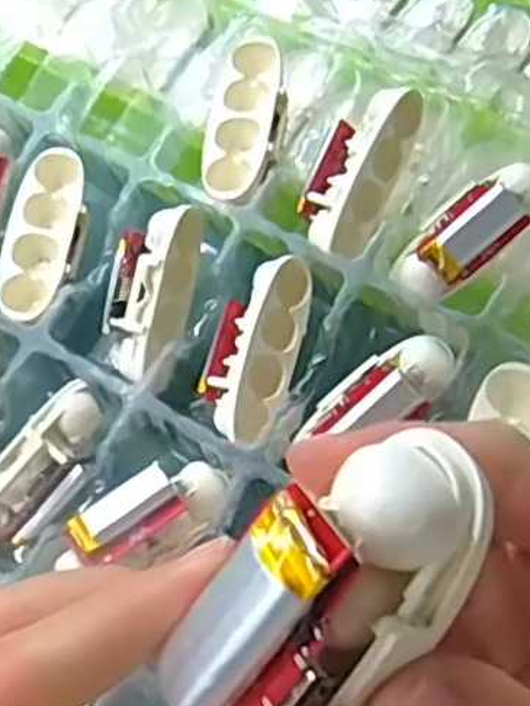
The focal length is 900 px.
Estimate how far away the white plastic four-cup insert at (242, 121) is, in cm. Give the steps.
Endpoints: (266, 39), (221, 202)
Physical size ≈ 6.1 cm
Apparent size = √((266 - 221)² + (202 - 39)²) = 169 px
Distance from the camera = focal length · physical size / apparent size = 900 · 6.1 / 169 = 32.5 cm
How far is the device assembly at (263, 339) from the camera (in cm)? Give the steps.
Endpoints: (293, 255), (231, 443)
Physical size ≈ 6.7 cm
Apparent size = √((293 - 231)² + (443 - 255)²) = 198 px
Distance from the camera = focal length · physical size / apparent size = 900 · 6.7 / 198 = 30.5 cm
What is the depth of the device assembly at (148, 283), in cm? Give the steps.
Endpoints: (173, 206), (136, 384)
Physical size ≈ 6.3 cm
Apparent size = √((173 - 136)² + (384 - 206)²) = 182 px
Distance from the camera = focal length · physical size / apparent size = 900 · 6.3 / 182 = 31.2 cm
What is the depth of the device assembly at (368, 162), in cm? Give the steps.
Endpoints: (403, 86), (328, 253)
Physical size ≈ 6.4 cm
Apparent size = √((403 - 328)² + (253 - 86)²) = 183 px
Distance from the camera = focal length · physical size / apparent size = 900 · 6.4 / 183 = 31.5 cm
